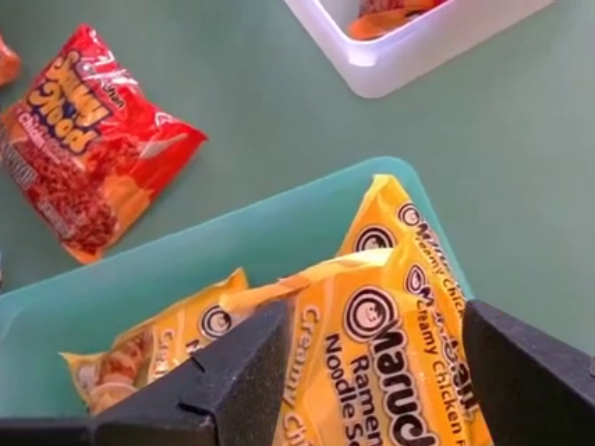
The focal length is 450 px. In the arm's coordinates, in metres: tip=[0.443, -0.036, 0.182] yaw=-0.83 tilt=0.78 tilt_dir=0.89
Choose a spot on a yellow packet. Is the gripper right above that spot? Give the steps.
Yellow packet: at (369, 443)
Where the gripper would land: (397, 379)
Gap right in the image ≈ -0.013 m
Gap up in the image ≈ -0.025 m
Image right, in the arm's axes = (cos(yaw), sin(yaw)) = (cos(-0.83), sin(-0.83)) = (0.675, -0.738)
Image up, in the arm's axes = (-sin(yaw), cos(yaw)) = (0.738, 0.675)
Move = gap right × image right + gap up × image up = -0.013 × (0.675, -0.738) + (-0.025) × (0.738, 0.675) = (-0.027, -0.007) m
Goal = tip + move = (0.443, -0.036) + (-0.027, -0.007) = (0.416, -0.043) m
Distance to move = √((-0.027)² + (-0.007)²) = 0.028 m
Lined up (within 0.02 m)? 0.028 ≥ 0.02, so no
